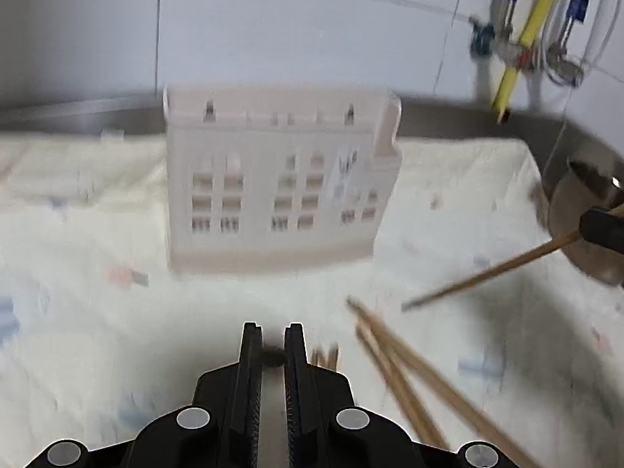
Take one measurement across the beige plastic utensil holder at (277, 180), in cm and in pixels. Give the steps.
Real span ≈ 15.4 cm
Opposite edges: (282, 86), (282, 269)
Span in pixels = 269 - 86 = 183 px
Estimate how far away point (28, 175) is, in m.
0.320
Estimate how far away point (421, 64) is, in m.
0.445
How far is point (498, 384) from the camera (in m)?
0.288
